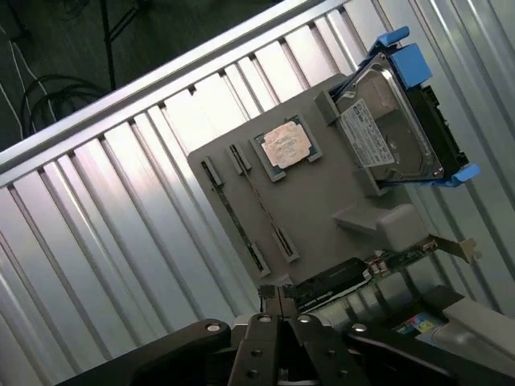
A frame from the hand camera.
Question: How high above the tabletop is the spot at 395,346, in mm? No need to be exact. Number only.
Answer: 284

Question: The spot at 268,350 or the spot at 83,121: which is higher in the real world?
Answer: spot at 268,350

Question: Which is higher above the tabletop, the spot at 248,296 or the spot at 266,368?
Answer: spot at 266,368

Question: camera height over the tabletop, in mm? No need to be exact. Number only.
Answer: 372

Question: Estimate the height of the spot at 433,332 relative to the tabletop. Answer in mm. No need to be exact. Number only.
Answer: 58

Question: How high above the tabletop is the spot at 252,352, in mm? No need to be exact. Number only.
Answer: 289

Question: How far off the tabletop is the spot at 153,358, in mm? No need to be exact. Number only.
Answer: 289

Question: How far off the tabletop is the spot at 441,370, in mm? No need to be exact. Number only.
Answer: 296

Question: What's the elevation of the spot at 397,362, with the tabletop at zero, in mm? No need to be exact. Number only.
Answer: 285

